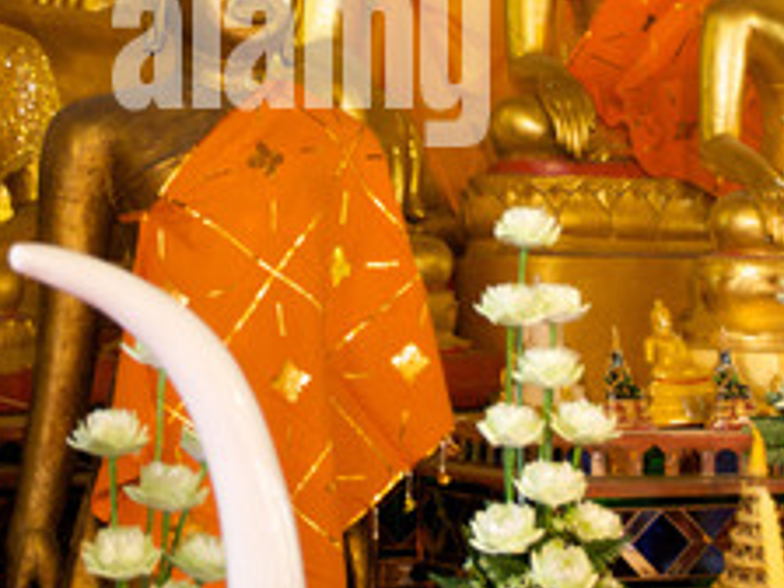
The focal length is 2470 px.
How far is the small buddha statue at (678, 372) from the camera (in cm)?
266.8
